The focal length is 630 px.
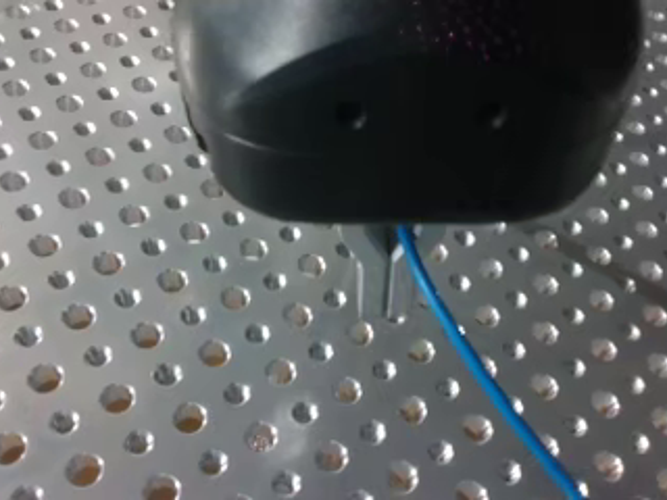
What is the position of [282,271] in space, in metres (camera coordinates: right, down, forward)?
(-0.017, 0.007, 0.205)

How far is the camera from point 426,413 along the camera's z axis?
18.4 centimetres

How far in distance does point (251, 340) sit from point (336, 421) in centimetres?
3.5

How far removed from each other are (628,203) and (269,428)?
170 millimetres

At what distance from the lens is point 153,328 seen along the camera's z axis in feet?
0.612

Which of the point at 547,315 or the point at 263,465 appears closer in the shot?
the point at 263,465

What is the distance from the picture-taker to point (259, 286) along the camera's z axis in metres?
0.200

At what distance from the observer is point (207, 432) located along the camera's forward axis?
0.170m

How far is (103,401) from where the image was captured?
0.563ft

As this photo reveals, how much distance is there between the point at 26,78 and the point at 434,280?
0.166 meters

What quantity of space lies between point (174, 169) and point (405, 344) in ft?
0.330

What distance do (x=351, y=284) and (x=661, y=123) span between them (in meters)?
0.176

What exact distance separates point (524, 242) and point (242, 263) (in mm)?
103

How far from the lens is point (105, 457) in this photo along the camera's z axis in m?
0.162

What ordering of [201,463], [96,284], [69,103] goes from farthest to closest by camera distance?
[69,103] > [96,284] > [201,463]

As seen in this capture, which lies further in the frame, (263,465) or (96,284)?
(96,284)

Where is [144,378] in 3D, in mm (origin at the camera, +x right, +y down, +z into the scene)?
(-53, 36, 176)

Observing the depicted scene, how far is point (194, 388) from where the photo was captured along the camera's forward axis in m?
0.177

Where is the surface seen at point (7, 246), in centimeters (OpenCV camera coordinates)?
(-9.9, -0.1, 19.4)

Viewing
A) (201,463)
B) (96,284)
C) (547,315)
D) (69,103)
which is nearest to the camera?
(201,463)

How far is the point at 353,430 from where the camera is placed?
0.177 m

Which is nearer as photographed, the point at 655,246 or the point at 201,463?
the point at 201,463

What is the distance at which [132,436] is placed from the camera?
6.58 inches
